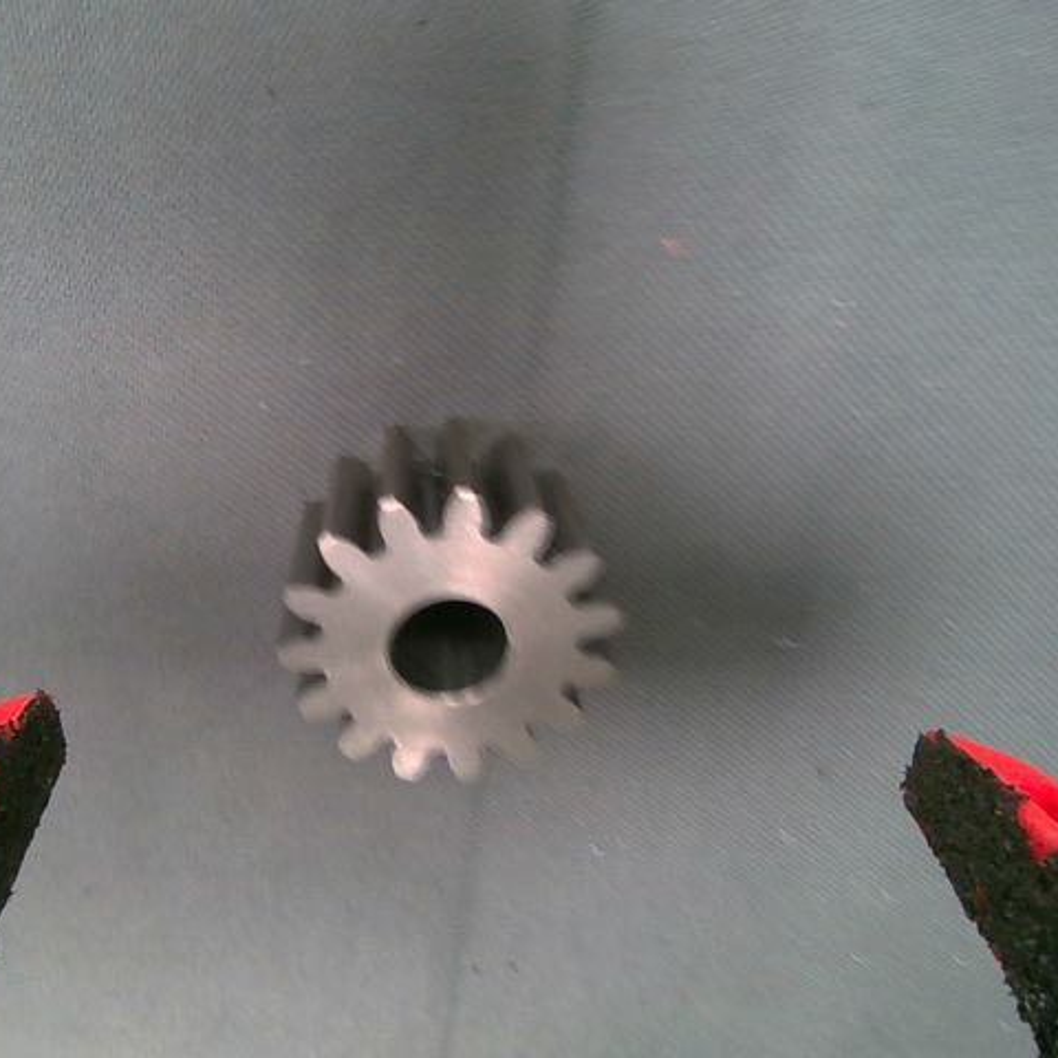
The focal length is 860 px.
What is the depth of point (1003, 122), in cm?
10.4
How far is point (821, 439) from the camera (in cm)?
12.2
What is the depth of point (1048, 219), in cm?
10.9
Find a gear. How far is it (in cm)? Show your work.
Location: (455, 633)
Opposite edges: (369, 470), (507, 754)
Apparent size = sqrt((507 - 369)^2 + (754 - 470)^2) = 316 px
Physical size ≈ 4.3 cm
Depth = focal length * physical size / apparent size = 860 * 4.3 / 316 = 11.7 cm
